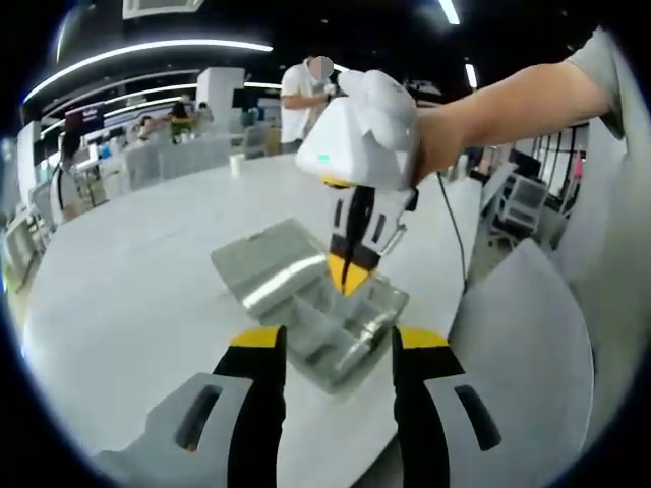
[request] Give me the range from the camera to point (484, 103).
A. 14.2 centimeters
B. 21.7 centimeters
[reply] A. 14.2 centimeters
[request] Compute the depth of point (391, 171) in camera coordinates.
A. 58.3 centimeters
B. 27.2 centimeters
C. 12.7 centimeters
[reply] C. 12.7 centimeters
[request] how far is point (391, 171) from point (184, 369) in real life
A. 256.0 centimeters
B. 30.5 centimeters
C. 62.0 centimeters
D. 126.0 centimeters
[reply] B. 30.5 centimeters
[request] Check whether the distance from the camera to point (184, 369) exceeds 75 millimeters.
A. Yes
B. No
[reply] A. Yes
